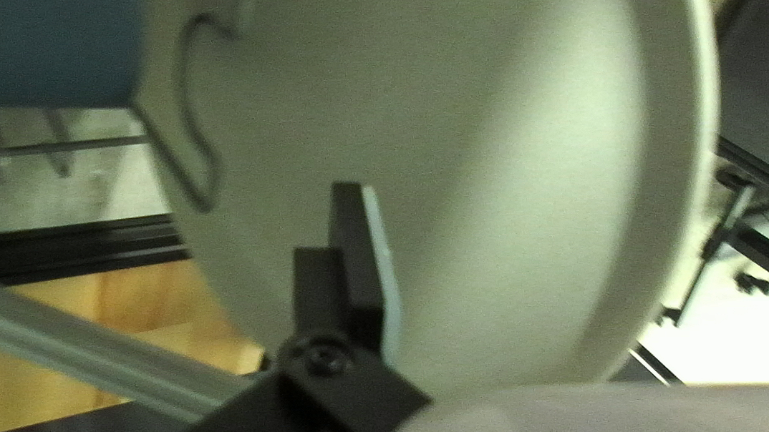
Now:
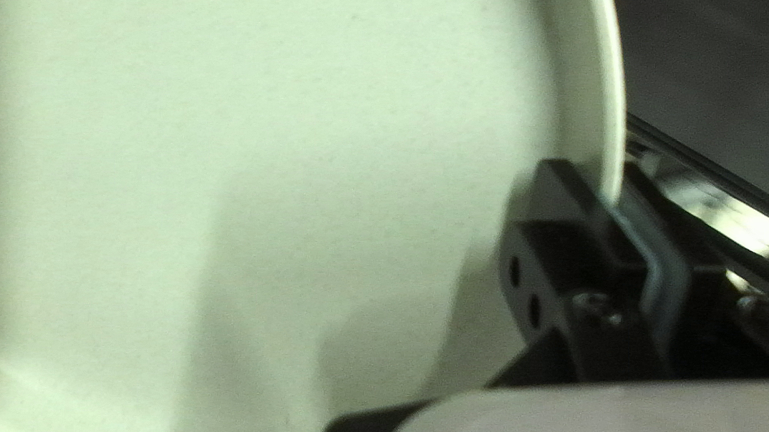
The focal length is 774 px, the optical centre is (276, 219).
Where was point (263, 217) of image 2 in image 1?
out of view
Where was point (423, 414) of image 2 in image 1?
on the gripper
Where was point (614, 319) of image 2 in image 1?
on the gripper
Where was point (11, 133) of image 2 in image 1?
out of view
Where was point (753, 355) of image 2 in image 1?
on the gripper
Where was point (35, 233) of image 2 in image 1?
out of view
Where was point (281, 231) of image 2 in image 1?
out of view
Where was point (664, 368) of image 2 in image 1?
on the gripper
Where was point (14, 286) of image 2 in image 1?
out of view
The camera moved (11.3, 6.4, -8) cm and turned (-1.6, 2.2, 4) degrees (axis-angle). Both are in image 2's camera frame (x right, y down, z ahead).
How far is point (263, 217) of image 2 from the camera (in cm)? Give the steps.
Match in image 1: out of view, so can't triangulate
Depth: about 19.5 cm
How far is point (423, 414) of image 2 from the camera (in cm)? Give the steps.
Match in image 1: it moves with the camera, so can't triangulate
Depth: about 8.1 cm
